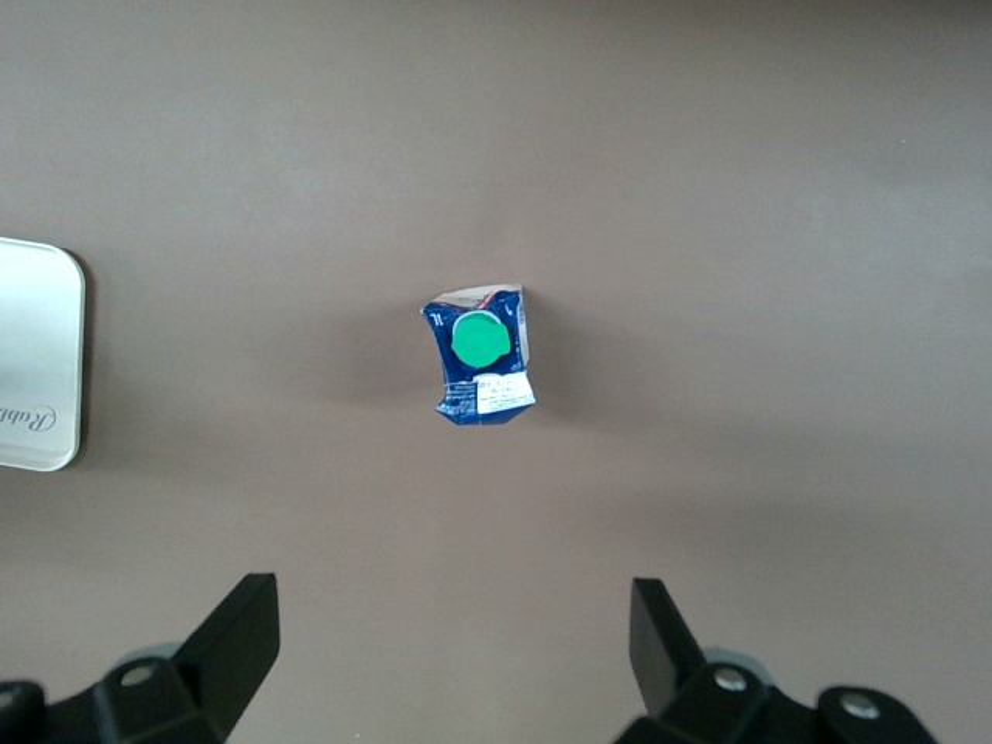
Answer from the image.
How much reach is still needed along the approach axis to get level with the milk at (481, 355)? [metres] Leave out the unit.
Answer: 0.200
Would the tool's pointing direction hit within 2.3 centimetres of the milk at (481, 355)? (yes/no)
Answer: No.
